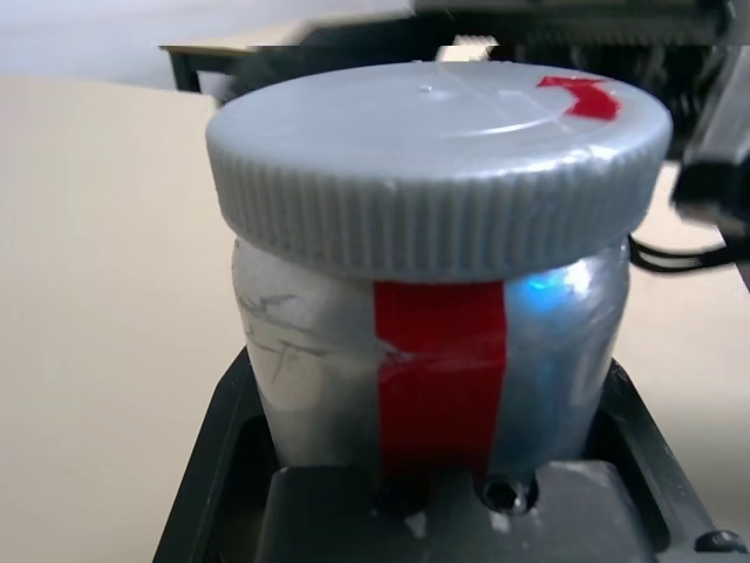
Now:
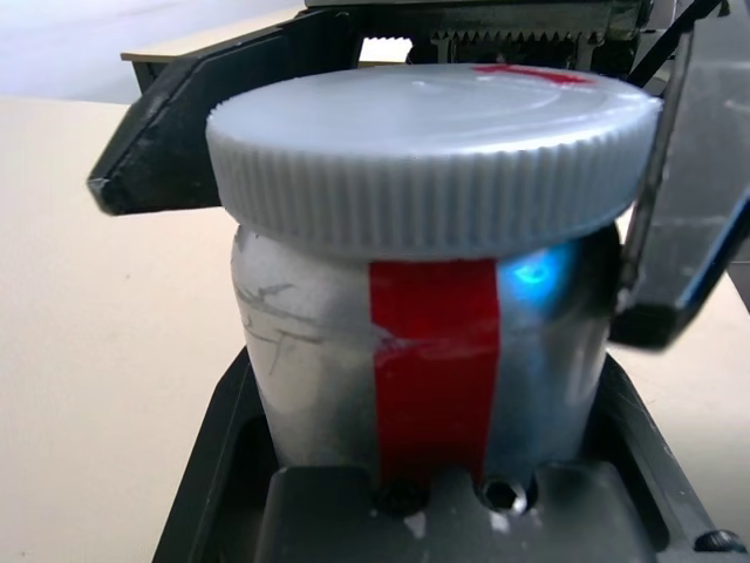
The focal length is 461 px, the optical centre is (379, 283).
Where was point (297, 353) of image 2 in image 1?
moved
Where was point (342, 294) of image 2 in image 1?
moved
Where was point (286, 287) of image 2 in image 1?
moved
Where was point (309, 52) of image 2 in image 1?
[406, 45]
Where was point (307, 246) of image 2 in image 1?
moved
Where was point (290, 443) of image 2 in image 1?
on the gripper
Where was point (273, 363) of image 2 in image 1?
on the gripper
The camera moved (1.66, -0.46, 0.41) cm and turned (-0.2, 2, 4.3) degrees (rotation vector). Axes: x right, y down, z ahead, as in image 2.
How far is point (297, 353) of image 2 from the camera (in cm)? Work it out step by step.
Match in image 1: it moved, so can't triangulate
Depth: about 6.8 cm
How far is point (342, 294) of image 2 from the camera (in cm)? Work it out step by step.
Match in image 1: it moved, so can't triangulate
Depth: about 6.2 cm
